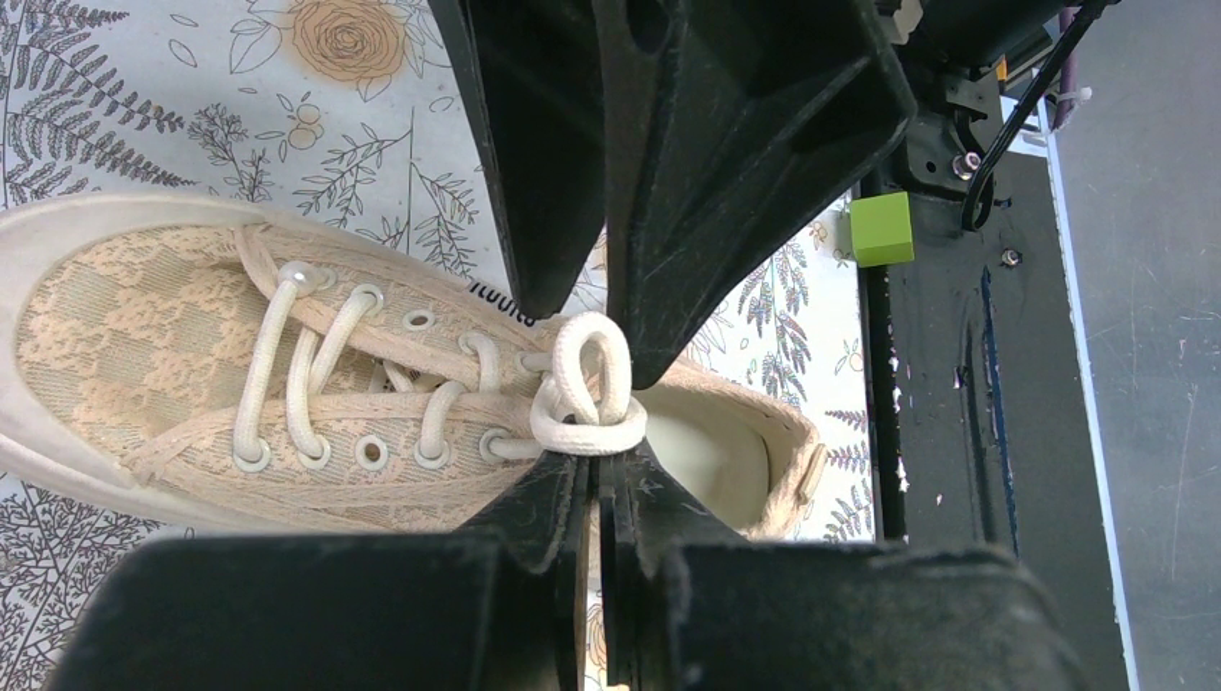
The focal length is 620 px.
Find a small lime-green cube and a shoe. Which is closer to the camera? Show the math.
Small lime-green cube: at (879, 215), depth ≈ 28.4 cm
Shoe: at (265, 380), depth ≈ 15.4 cm
Compare the depths: 15.4 < 28.4
Closer to the camera: shoe
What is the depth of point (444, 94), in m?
0.25
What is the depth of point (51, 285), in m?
0.15
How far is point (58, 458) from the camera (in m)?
0.15
